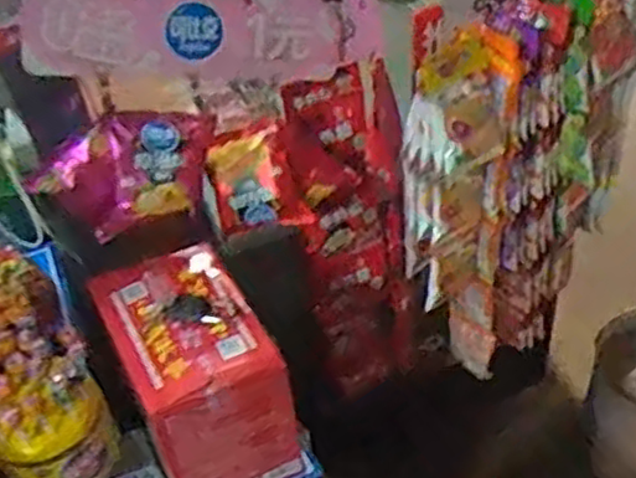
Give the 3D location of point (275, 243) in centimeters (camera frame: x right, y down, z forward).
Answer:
(-5.8, 0.7, 116.0)

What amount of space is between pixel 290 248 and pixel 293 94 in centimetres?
25.4

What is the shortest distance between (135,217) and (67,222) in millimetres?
294

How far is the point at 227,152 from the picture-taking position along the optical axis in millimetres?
953

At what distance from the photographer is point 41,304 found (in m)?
1.068

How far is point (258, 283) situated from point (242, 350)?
324 mm

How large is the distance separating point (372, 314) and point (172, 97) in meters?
0.560

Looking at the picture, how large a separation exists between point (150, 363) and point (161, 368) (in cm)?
1.3

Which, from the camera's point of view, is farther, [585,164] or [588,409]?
[588,409]

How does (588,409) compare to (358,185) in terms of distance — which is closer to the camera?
(358,185)

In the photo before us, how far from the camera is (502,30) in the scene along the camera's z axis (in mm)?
992

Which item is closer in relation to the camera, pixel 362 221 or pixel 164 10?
pixel 164 10

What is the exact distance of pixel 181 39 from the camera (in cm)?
85.1

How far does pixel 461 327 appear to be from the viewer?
130.2 cm

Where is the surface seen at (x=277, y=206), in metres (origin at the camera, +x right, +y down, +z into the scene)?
(-0.048, -0.038, 0.995)

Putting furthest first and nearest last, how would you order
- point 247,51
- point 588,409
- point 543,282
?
point 588,409, point 543,282, point 247,51

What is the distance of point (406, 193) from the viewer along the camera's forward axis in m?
1.075

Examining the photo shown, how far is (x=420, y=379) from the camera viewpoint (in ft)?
5.576

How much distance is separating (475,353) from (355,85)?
0.531 meters

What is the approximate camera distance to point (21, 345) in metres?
0.964

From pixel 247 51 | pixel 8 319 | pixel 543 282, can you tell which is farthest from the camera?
pixel 543 282

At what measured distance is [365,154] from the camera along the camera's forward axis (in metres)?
1.082

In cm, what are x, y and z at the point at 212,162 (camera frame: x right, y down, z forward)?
(-11.8, -8.6, 94.6)
